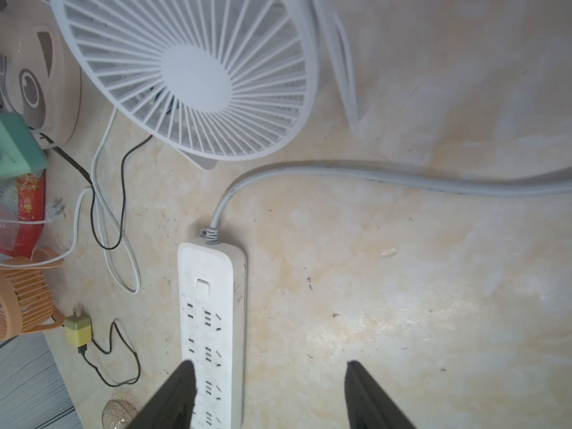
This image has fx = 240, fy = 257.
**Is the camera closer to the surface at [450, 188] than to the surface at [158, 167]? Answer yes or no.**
Yes.

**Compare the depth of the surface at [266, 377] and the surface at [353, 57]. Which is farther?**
The surface at [266, 377].

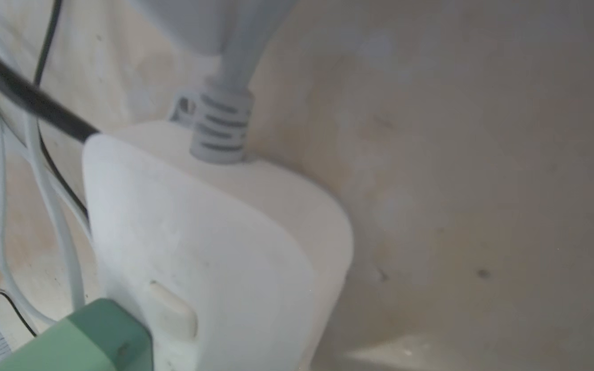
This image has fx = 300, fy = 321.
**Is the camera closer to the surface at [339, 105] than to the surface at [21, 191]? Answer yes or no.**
Yes.

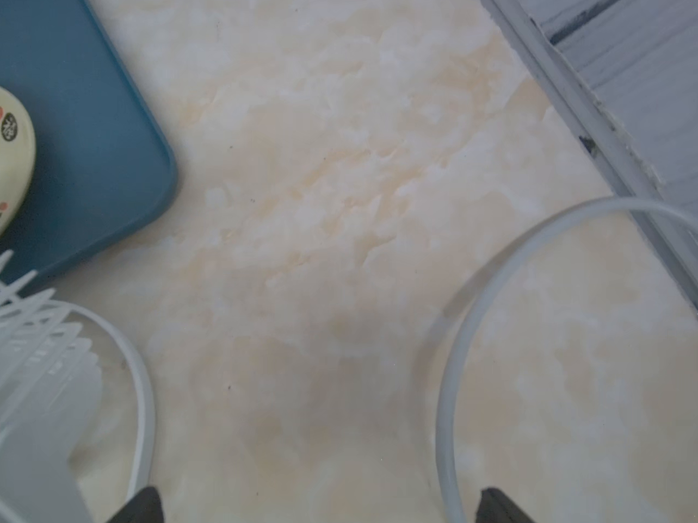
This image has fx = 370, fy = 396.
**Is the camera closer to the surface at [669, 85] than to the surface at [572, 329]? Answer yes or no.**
No.

